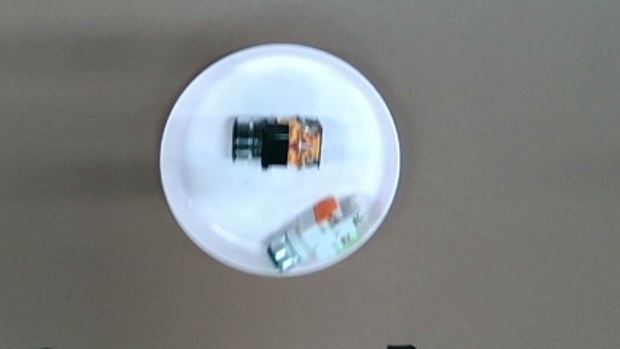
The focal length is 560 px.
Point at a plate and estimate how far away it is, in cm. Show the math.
Pixel: (230, 204)
Edges: (160, 161), (398, 161)
Size in the image = 398 - 160 = 238 px
Physical size ≈ 18.4 cm
Depth = focal length · physical size / size in the image = 560 · 18.4 / 238 = 43.3 cm
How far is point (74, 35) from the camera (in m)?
0.426
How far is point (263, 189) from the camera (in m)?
0.451
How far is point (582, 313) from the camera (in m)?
0.481
